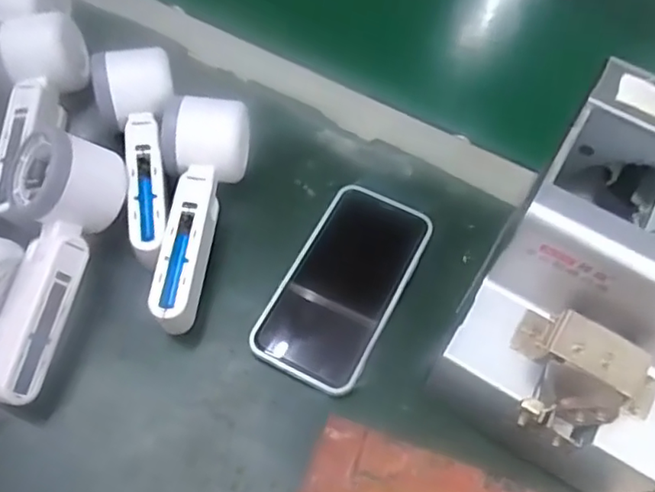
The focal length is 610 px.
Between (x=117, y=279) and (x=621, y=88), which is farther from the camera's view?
(x=117, y=279)

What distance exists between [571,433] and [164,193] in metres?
0.280

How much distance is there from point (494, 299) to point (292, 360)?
136 mm

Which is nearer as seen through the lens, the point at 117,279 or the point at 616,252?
the point at 616,252

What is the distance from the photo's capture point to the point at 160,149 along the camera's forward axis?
1.352 ft

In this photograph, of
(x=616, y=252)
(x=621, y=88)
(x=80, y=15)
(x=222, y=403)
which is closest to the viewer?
(x=616, y=252)

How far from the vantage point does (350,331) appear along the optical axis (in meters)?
0.394

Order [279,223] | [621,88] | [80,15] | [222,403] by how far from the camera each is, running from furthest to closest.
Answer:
[80,15]
[279,223]
[222,403]
[621,88]

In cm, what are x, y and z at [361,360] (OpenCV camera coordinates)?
(2.2, 7.4, 38.8)

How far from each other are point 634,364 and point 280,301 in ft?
0.694

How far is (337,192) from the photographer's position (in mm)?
447

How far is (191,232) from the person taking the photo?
38.3 centimetres

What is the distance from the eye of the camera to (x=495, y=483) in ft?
1.058

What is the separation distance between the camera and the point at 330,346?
0.393 m

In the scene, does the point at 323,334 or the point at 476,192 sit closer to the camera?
the point at 323,334

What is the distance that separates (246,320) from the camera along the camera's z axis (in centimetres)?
39.9

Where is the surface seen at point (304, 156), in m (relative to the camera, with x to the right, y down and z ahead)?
(-0.017, -0.069, 0.465)

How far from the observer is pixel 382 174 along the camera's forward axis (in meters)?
0.456

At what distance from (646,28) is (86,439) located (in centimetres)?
121.8

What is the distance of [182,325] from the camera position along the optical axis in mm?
390

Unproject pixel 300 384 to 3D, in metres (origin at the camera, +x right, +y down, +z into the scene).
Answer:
(-0.017, 0.088, 0.386)

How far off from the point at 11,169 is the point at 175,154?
0.103m

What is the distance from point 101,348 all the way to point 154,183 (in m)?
0.112
